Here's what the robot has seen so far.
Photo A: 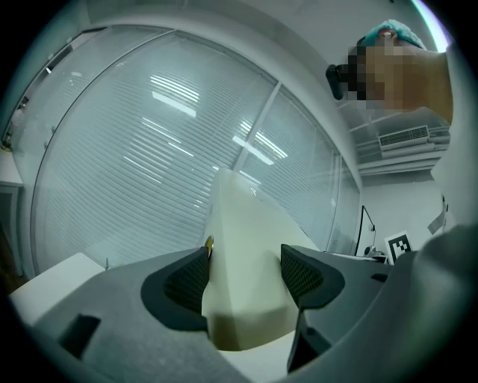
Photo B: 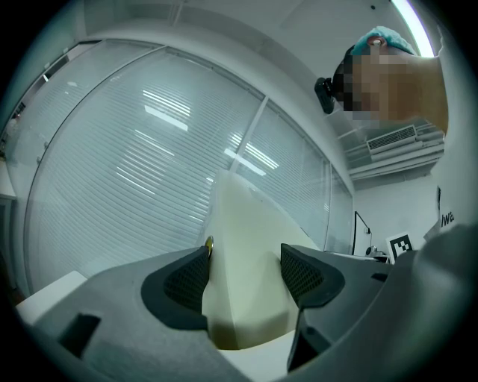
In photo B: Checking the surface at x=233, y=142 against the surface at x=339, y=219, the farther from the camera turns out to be the surface at x=339, y=219.
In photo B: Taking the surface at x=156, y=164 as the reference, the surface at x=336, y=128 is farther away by 1.235 m.
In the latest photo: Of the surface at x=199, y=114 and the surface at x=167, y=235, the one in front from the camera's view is the surface at x=167, y=235.
